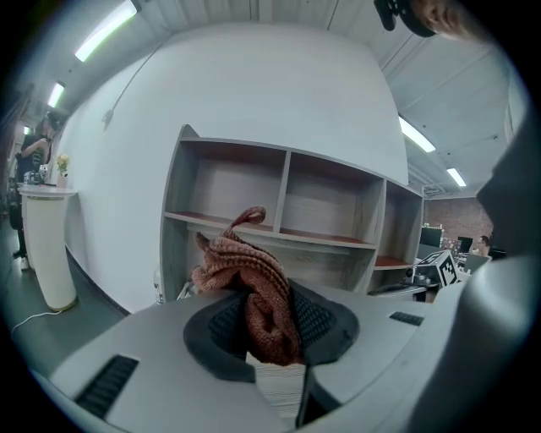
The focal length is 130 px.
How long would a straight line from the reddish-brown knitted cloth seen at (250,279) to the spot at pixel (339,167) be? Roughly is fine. Around 37 centimeters.
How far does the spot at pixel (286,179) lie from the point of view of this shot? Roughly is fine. 30 centimeters.
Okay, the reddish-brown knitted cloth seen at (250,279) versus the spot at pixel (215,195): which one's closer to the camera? It's the reddish-brown knitted cloth seen at (250,279).
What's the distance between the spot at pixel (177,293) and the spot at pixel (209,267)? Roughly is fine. I get 44 centimeters.
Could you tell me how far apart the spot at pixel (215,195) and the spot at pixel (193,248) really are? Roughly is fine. I get 21 centimeters.
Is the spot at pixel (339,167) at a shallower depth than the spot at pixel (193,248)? yes
